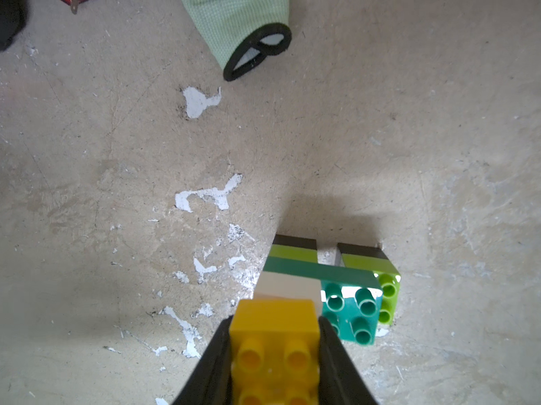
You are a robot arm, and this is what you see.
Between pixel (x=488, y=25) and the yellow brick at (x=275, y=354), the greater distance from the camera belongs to pixel (x=488, y=25).
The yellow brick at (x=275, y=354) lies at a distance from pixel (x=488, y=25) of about 204 millimetres.
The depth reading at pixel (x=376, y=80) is 150 millimetres.
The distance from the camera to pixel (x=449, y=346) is 176 millimetres.
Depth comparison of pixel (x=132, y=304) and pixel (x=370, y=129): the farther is pixel (x=132, y=304).
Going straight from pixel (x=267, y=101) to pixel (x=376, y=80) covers 73 millimetres.
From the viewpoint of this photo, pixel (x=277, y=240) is 168 millimetres away.
